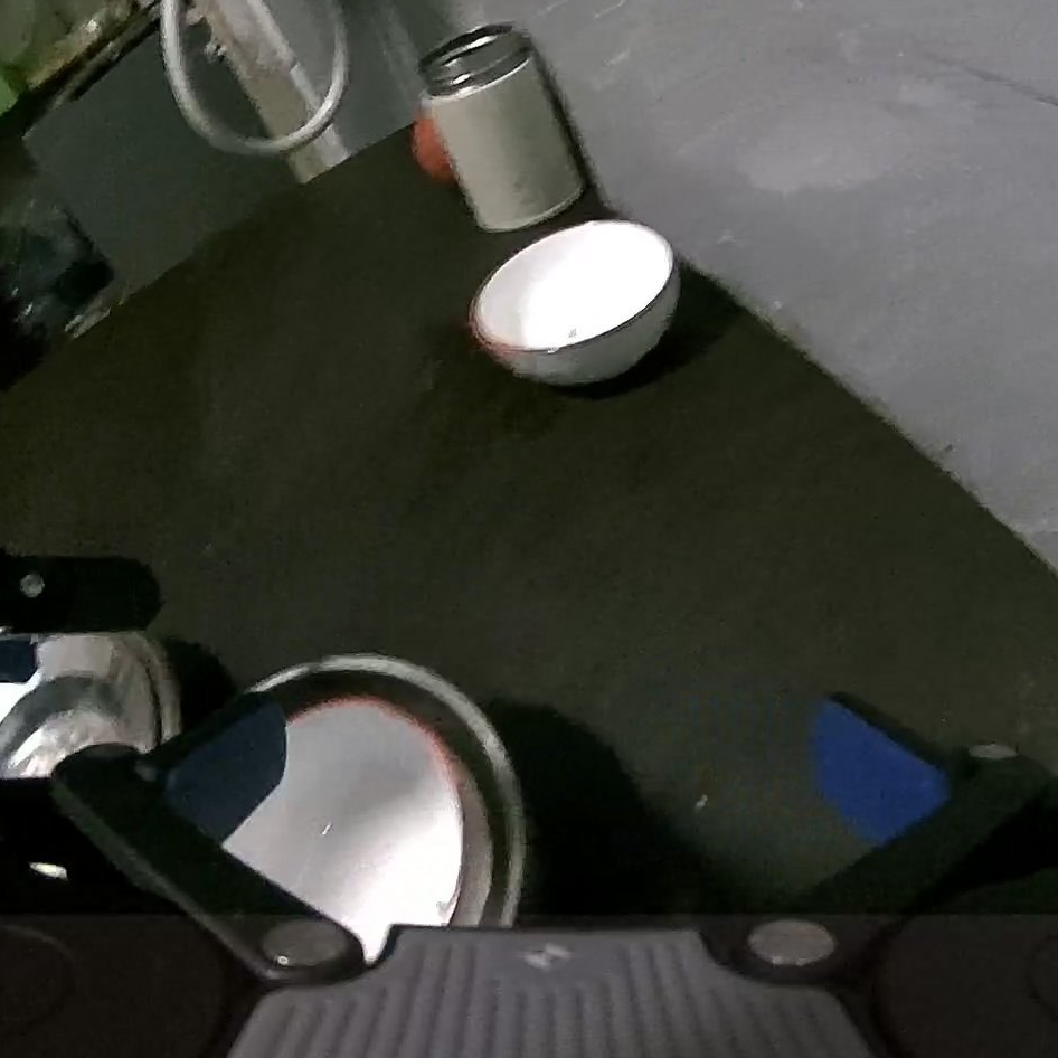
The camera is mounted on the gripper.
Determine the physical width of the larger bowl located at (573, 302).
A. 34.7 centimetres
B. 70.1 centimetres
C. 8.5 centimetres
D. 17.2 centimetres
C
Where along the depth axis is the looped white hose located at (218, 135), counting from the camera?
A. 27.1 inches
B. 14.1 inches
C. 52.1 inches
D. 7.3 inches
A
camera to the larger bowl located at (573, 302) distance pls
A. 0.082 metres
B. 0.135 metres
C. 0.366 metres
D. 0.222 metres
C
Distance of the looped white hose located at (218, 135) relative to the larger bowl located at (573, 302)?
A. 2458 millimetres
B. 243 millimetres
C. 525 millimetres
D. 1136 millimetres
C
